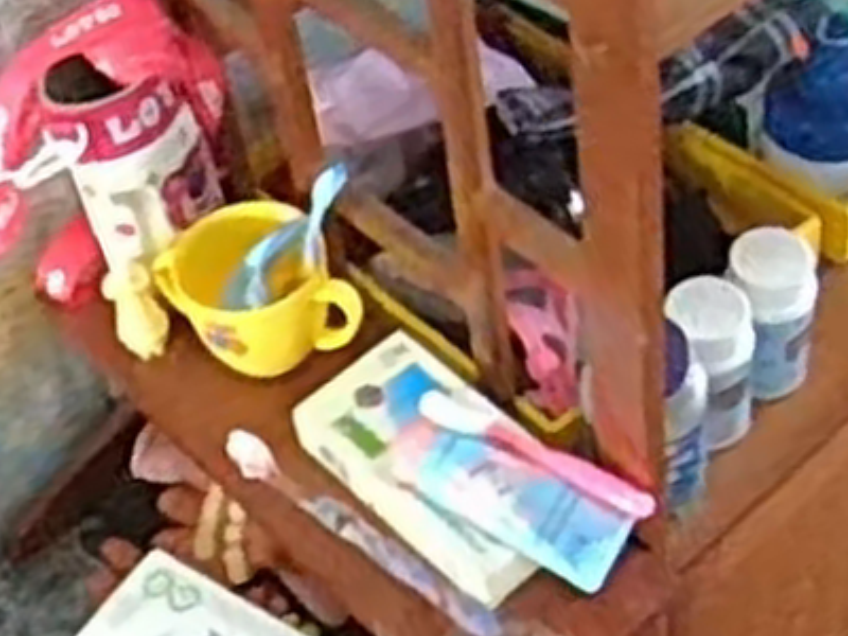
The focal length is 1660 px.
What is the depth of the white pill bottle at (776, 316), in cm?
94.8
